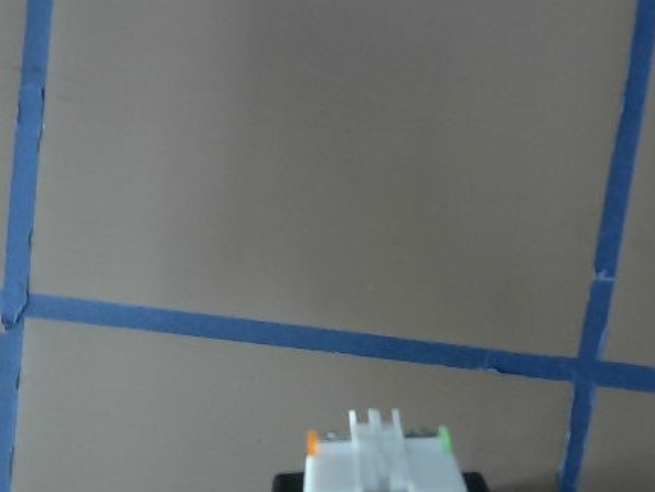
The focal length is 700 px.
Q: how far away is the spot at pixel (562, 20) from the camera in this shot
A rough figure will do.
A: about 28 centimetres
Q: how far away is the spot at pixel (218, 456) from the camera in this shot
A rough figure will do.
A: about 29 centimetres
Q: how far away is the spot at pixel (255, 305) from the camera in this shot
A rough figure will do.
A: about 29 centimetres
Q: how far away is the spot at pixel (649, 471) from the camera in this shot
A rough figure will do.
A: about 30 centimetres
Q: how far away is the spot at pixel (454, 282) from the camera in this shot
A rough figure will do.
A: about 29 centimetres
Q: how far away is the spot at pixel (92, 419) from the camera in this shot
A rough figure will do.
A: about 29 centimetres
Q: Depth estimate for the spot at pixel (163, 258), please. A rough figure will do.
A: about 29 centimetres
